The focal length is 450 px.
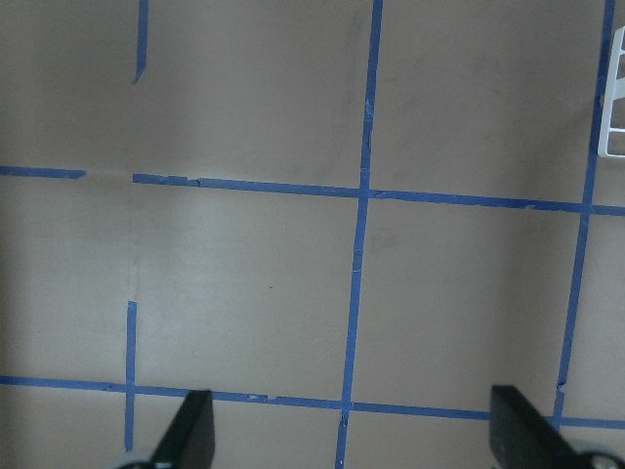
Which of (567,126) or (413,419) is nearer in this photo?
(567,126)

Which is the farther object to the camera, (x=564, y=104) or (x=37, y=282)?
(x=37, y=282)

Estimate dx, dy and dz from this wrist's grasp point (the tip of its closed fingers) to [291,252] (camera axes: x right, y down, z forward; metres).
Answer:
(-0.040, -0.037, 0.338)

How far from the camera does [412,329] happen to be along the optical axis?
50.4 cm

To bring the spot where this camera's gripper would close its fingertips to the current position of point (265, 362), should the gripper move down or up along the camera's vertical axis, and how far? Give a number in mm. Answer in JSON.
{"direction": "down", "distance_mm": 88}

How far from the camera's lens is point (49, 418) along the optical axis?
20.64 inches

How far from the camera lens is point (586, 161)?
481mm

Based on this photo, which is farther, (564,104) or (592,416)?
(592,416)

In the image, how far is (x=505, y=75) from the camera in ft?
1.55

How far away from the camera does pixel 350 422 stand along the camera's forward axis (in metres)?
0.52

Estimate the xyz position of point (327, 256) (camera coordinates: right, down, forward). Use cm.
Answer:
(1.1, 2.7, 49.7)

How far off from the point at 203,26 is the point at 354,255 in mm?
290

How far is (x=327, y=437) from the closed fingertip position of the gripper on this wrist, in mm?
401

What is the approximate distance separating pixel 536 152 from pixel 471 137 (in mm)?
72

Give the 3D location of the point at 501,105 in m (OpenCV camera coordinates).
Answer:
(0.194, -0.134, 0.477)

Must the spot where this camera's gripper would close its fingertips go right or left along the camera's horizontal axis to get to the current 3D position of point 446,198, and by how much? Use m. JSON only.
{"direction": "right", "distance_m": 0.128}

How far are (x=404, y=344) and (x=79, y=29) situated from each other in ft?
1.61

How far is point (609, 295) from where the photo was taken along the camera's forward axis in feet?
1.62

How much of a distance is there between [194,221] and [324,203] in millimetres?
144

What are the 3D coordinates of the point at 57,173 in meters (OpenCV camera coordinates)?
(-0.286, -0.064, 0.493)

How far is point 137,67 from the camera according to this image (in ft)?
1.57

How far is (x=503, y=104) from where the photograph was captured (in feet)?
1.56

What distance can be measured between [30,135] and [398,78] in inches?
15.84

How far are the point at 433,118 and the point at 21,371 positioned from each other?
0.55 m

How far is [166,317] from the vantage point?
1.667 ft
